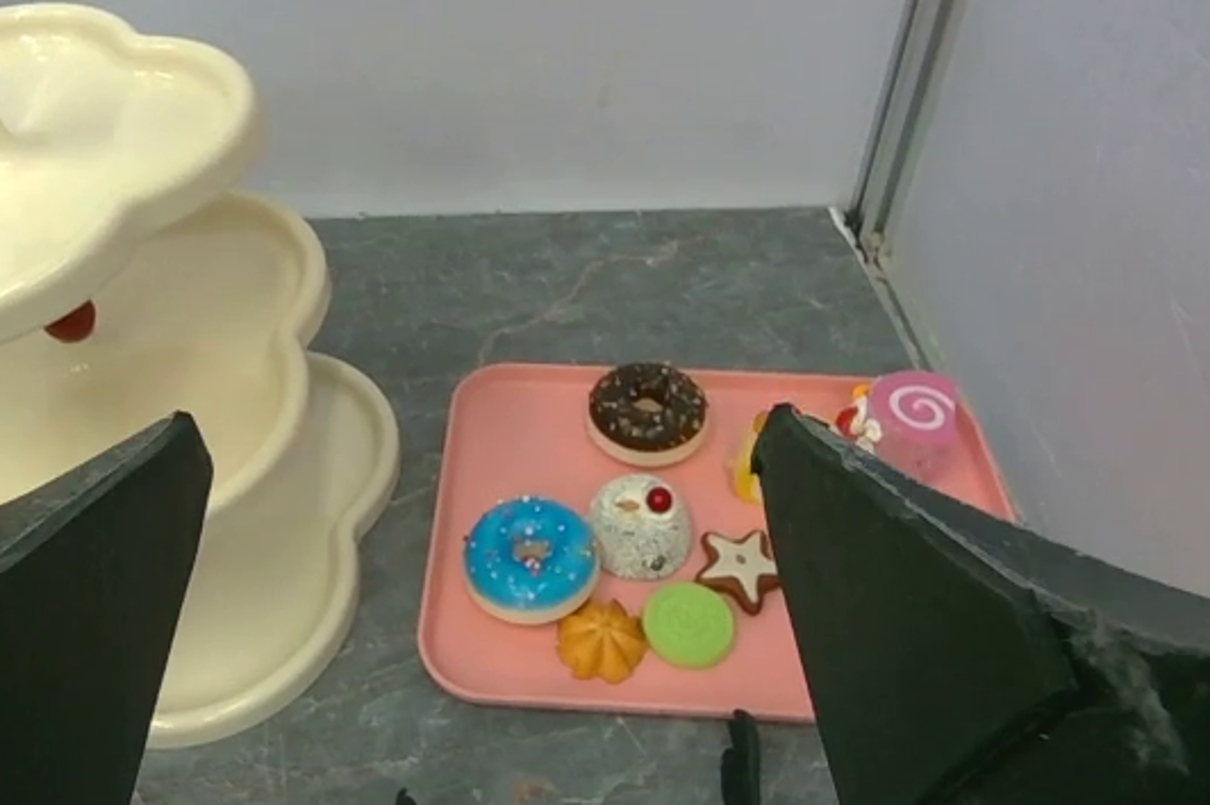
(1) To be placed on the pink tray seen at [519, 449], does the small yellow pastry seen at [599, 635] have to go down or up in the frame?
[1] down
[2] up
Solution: 2
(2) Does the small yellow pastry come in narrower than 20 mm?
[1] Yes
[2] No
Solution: 2
